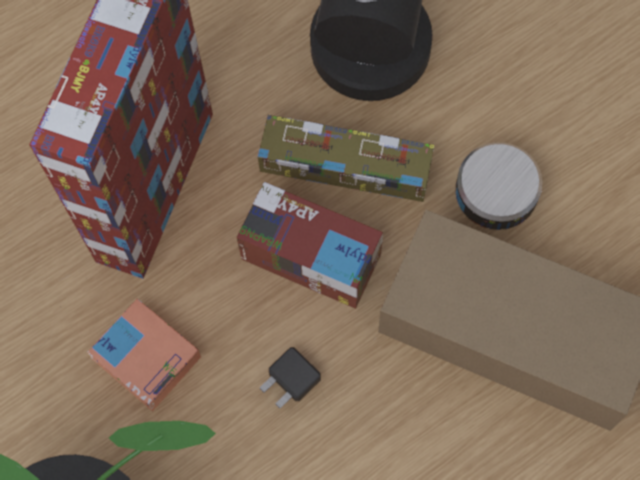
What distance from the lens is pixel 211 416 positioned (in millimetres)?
1289

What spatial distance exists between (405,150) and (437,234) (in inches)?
4.46

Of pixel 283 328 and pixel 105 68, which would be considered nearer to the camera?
pixel 105 68

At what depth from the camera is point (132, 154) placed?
1.154 m

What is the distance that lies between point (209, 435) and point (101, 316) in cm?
35.5

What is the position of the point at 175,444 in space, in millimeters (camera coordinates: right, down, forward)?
(-109, 154, 1000)

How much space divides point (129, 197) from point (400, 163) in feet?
0.951

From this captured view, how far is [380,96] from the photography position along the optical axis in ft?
4.532

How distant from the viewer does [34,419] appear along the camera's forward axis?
1290 mm

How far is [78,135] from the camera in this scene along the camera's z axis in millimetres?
1057

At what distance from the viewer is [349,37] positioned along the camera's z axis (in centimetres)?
128.8

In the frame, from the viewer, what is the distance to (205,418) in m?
1.288

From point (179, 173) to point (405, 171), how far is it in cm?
22.7

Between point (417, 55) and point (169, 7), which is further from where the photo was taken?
point (417, 55)

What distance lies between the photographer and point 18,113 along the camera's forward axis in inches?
55.01

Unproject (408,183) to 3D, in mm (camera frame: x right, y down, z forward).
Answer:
(88, -56, 1321)

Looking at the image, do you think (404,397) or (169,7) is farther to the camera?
(404,397)

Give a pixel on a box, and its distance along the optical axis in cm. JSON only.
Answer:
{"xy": [517, 320], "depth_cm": 123.3}
